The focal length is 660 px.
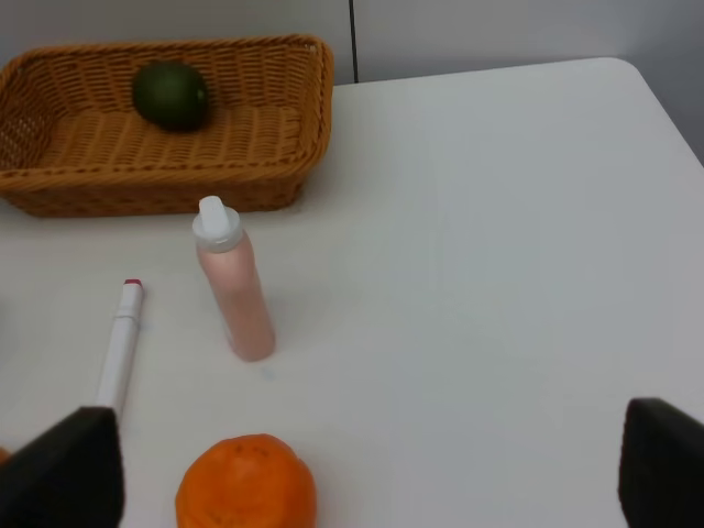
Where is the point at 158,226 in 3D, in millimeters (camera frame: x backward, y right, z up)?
(-547, -157, 35)

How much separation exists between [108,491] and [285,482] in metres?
0.237

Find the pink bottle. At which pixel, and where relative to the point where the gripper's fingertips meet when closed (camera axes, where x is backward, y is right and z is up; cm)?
(237, 286), offset (-25.8, -6.9, 2.0)

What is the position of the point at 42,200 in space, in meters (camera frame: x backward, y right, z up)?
(-0.526, -0.242, 0.053)

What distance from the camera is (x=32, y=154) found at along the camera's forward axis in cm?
60.5

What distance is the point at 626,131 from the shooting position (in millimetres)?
593

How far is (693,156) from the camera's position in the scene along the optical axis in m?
0.563

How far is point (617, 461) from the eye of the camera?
388 mm

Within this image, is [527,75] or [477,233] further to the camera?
[527,75]

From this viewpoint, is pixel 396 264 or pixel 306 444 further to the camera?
pixel 396 264

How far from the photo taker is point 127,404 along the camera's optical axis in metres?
0.436

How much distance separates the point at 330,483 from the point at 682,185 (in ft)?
1.217

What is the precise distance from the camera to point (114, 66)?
635mm

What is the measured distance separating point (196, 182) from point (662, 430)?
42.7 centimetres

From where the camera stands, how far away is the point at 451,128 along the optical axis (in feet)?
2.013

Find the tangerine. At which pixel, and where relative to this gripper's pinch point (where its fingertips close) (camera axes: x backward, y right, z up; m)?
(248,484), offset (-0.218, -0.056, -0.079)

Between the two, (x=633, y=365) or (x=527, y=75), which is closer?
(x=633, y=365)

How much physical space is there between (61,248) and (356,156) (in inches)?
10.20

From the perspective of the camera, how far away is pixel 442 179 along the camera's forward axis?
56.5 centimetres
